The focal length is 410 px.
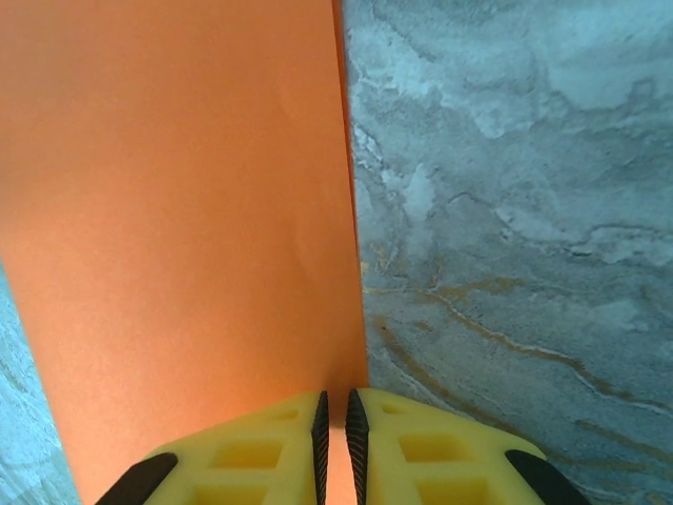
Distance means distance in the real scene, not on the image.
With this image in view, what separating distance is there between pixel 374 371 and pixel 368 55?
63mm

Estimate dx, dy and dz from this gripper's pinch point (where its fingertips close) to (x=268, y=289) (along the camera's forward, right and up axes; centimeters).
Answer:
(0.0, -1.7, 2.7)

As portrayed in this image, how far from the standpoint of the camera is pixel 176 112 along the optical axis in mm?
93

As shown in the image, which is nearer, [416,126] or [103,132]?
[416,126]

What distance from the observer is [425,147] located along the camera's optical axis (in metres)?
0.071

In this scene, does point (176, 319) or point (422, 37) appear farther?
point (176, 319)

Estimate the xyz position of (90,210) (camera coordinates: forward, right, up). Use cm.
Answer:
(12.3, -7.5, 1.3)

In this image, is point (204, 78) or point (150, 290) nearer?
point (204, 78)

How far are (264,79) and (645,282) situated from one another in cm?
7.3

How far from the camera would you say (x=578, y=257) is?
0.063 metres

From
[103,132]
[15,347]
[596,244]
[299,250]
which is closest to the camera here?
[596,244]

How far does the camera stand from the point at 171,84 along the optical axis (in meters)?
0.092

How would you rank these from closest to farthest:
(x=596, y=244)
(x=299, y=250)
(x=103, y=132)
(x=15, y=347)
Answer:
(x=596, y=244) < (x=299, y=250) < (x=103, y=132) < (x=15, y=347)

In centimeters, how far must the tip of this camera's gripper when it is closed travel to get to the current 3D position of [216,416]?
4.4

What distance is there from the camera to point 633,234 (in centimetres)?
5.9

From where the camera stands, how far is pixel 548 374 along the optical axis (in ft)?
0.229

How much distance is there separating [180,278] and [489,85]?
0.281ft

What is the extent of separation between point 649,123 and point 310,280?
0.205ft

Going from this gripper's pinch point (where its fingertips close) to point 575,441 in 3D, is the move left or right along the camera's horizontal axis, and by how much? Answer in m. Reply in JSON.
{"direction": "right", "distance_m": 0.040}

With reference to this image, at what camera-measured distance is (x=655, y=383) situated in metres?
0.062

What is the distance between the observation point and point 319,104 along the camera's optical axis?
7.7 cm

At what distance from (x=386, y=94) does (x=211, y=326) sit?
0.072 metres

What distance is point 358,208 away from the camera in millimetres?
81

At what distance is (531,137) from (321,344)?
58 millimetres

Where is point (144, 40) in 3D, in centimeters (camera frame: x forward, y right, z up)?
(9.2, -4.4, 4.8)

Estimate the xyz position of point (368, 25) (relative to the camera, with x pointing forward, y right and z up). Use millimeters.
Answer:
(71, 5, 40)

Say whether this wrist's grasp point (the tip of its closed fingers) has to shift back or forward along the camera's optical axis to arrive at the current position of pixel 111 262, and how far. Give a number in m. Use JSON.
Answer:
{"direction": "forward", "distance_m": 0.031}
